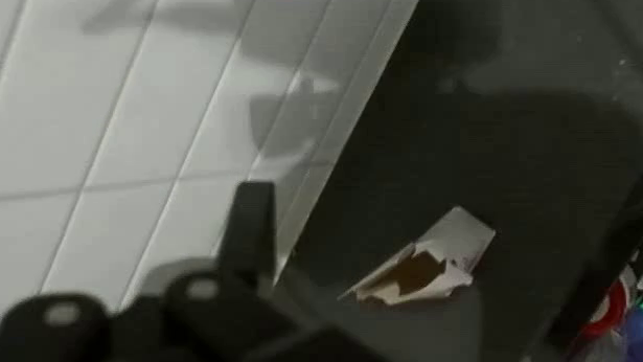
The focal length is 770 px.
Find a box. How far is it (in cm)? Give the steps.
Location: (456, 241)
Opposite edges: (406, 247), (445, 297)
Size in pixels = sqrt((445 - 406)^2 + (297 - 247)^2) = 63 px
True size: about 4.4 cm
Distance from the camera = focal length * true size / size in pixels = 770 * 4.4 / 63 = 53.8 cm
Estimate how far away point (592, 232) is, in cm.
51.8
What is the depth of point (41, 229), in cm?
42.4
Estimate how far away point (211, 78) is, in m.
0.462
